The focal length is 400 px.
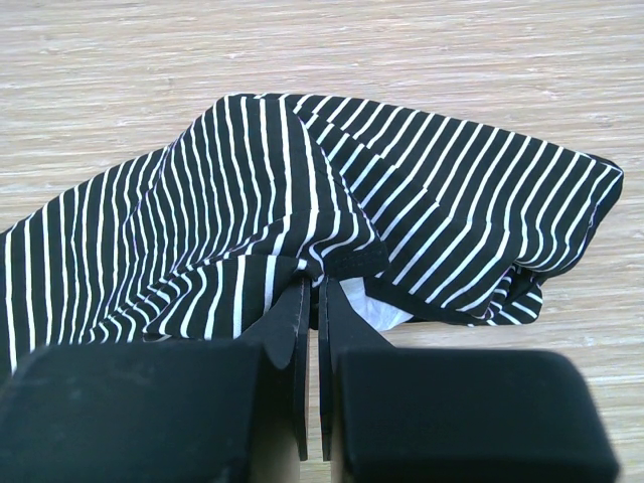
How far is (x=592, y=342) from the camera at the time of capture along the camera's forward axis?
238 millimetres

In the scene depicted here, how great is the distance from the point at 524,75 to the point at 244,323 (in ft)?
0.994

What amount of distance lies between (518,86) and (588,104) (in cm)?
5.4

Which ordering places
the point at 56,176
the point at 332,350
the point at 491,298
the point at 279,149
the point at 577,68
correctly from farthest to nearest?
the point at 577,68 → the point at 56,176 → the point at 491,298 → the point at 279,149 → the point at 332,350

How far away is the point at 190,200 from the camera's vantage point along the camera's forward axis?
219 millimetres

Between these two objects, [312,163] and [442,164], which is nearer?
[312,163]

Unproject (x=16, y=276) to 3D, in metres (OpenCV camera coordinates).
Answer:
(-0.183, 0.021, 0.232)

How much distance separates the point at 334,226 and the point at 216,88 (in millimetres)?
213

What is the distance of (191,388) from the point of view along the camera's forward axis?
34 millimetres

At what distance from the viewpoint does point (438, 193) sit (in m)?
0.247

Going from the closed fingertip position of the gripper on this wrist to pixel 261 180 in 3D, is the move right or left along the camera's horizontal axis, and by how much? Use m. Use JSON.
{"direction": "left", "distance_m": 0.026}

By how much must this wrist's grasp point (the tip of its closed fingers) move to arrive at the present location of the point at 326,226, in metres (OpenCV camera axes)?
(0.004, -0.024, 0.011)

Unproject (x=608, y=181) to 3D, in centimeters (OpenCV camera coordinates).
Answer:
(17.1, -3.6, 23.4)

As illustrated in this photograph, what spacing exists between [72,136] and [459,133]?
0.288 metres

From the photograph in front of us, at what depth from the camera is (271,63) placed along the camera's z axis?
1.061 feet

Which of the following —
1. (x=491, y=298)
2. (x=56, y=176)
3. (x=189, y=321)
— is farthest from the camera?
(x=56, y=176)

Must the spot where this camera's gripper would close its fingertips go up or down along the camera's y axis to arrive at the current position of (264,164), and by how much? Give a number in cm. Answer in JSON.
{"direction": "up", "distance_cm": 5.4}

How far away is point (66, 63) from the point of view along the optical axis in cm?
32.7

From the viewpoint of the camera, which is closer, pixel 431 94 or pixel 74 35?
pixel 431 94

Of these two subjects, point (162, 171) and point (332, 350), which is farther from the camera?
point (162, 171)

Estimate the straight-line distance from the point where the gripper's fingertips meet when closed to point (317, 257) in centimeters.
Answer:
1.4

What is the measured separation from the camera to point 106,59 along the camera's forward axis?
12.92 inches

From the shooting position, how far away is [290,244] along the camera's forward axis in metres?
0.156

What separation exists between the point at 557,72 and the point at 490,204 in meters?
0.162

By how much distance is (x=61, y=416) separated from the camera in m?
0.031

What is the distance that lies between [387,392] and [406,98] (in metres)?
0.305

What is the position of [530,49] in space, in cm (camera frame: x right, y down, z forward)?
(17.2, -15.9, 32.4)
